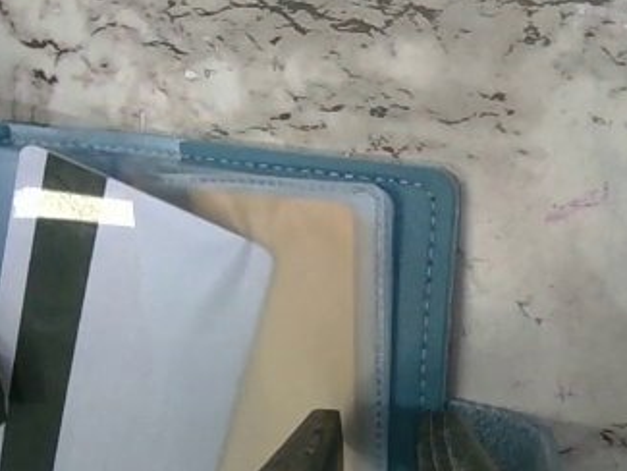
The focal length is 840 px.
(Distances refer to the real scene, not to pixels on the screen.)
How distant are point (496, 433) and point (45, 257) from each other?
0.10 metres

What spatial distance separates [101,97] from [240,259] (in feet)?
0.16

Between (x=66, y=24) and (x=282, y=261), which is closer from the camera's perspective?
(x=282, y=261)

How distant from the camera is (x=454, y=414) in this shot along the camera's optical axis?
138 millimetres

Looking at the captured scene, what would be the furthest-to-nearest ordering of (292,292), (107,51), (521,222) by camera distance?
(107,51) → (292,292) → (521,222)

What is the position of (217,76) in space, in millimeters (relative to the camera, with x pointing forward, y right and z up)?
(163, -17, 29)

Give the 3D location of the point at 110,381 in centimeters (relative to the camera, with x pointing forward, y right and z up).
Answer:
(18.0, -4.2, -3.1)

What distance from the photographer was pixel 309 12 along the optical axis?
0.492 ft

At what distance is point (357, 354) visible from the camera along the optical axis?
15.0 cm

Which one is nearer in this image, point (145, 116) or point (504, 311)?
point (504, 311)

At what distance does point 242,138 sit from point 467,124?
4.6 centimetres

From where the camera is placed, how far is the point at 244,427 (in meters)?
0.17

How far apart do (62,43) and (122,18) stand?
0.02m

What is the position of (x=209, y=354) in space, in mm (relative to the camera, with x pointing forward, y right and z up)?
(167, -20, -24)

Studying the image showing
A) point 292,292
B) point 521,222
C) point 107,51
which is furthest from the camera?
point 107,51

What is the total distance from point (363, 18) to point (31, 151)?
0.258ft

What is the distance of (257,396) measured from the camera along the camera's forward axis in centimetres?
16.3

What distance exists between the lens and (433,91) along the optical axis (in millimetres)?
139

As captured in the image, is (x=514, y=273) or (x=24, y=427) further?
(x=24, y=427)

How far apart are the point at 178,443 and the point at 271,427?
2.4 centimetres

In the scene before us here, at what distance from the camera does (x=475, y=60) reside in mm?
134

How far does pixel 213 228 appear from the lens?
0.529ft

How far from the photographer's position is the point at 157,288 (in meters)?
0.17
